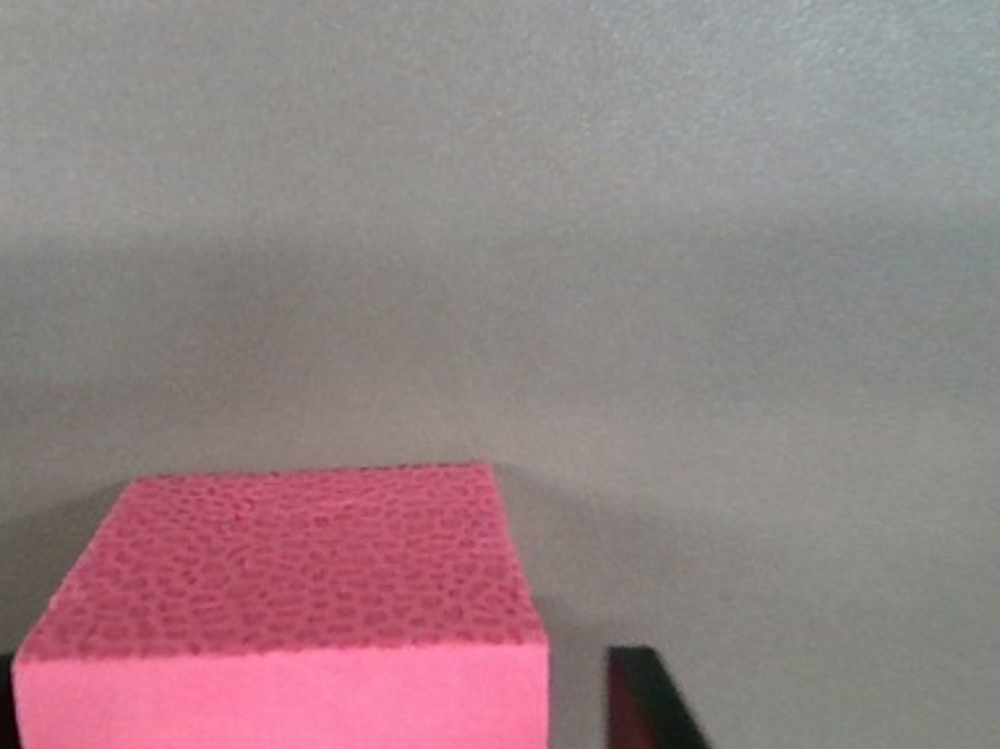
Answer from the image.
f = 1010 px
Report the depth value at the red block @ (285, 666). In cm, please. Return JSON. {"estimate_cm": 10.7}
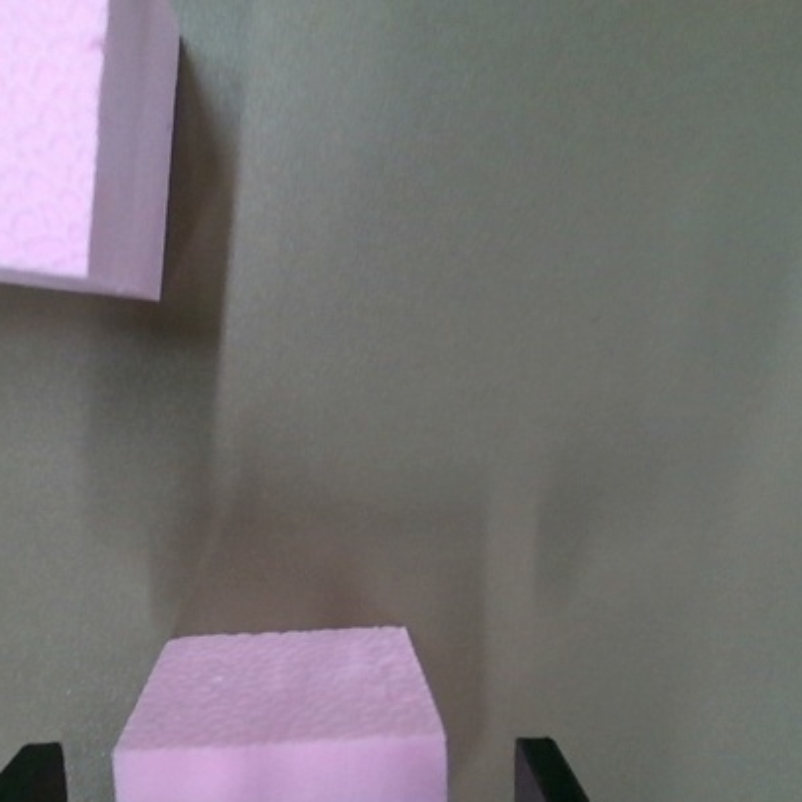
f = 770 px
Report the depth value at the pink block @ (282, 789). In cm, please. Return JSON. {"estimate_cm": 12.0}
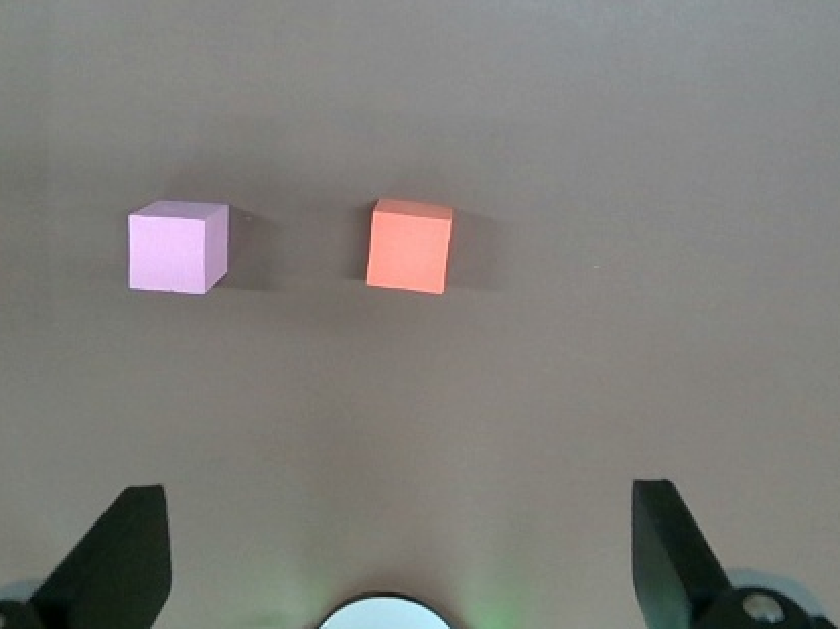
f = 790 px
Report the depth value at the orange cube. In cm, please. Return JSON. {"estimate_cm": 60.9}
